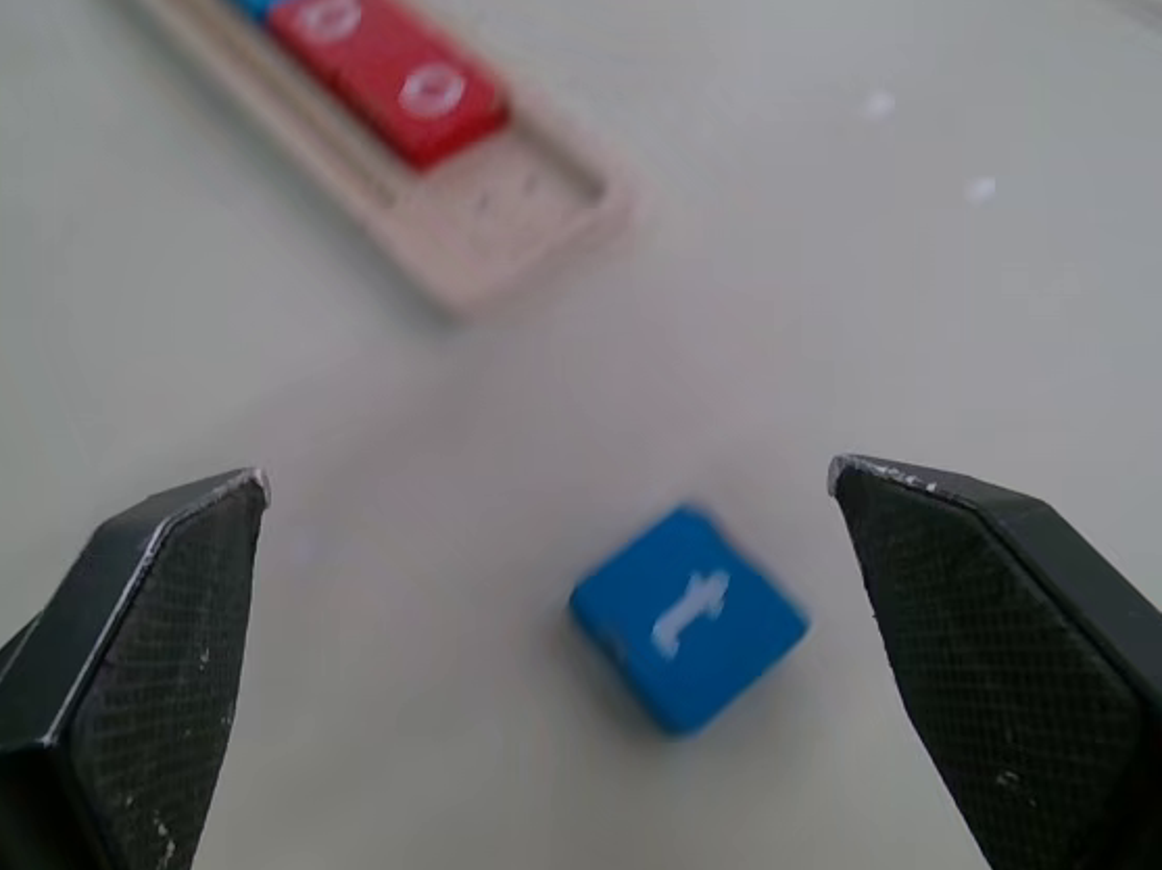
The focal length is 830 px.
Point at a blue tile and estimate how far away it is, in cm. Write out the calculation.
Location: (687, 616)
Edges: (625, 549), (746, 687)
Apparent size = sqrt((746 - 625)^2 + (687 - 549)^2) = 184 px
True size: about 2.8 cm
Distance = focal length * true size / apparent size = 830 * 2.8 / 184 = 12.6 cm
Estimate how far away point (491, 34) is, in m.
0.207
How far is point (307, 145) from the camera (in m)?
0.190
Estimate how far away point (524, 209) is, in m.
0.182
